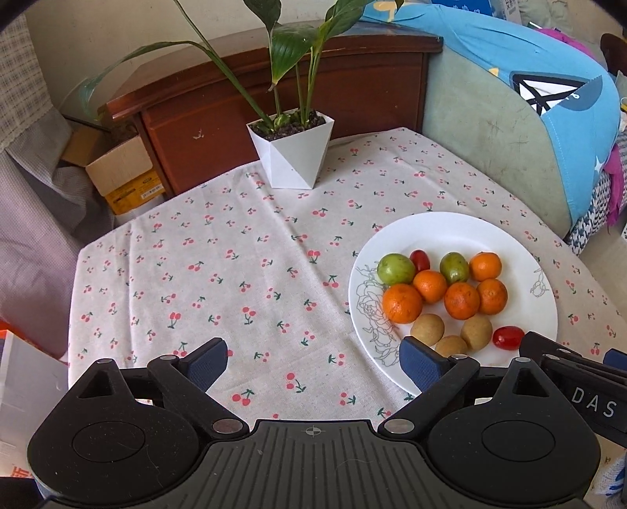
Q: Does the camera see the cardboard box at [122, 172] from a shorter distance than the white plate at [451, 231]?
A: Nope.
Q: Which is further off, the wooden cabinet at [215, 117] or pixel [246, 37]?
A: Pixel [246, 37].
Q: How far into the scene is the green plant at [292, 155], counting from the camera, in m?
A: 0.315 m.
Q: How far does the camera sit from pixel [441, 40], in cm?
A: 33.0 cm.
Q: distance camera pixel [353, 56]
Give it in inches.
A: 12.9 in.
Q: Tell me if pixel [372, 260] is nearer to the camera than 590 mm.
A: Yep.
